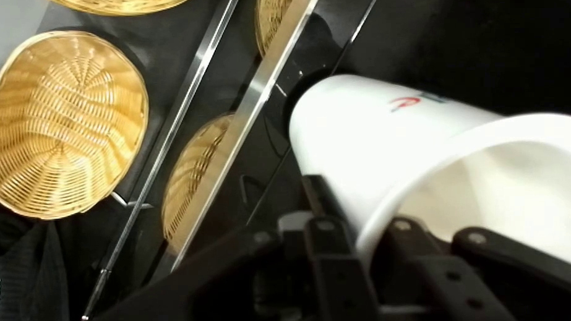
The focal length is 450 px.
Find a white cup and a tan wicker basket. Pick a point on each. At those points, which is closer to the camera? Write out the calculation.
White cup: at (437, 153), depth ≈ 12.6 cm
Tan wicker basket: at (195, 157), depth ≈ 53.9 cm
Comparison: 12.6 < 53.9
Closer to the camera: white cup
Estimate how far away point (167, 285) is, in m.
0.100
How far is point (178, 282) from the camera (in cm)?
10.1
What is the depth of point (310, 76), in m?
0.248
